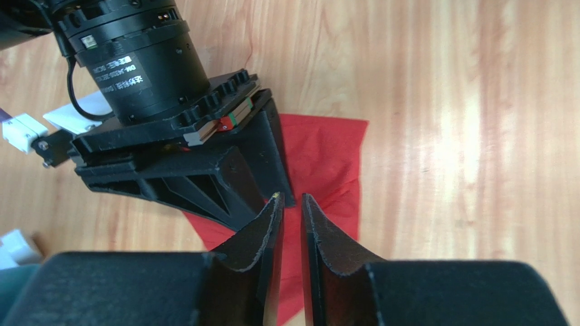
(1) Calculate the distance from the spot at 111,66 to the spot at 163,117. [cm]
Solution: approx. 3.5 cm
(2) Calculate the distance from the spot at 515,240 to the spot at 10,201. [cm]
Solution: approx. 45.6 cm
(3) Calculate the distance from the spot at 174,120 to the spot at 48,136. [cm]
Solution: approx. 12.5 cm
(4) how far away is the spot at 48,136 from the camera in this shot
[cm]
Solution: approx. 19.7 cm
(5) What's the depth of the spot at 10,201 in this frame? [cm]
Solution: approx. 30.5 cm
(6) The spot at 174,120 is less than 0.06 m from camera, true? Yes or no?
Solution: no
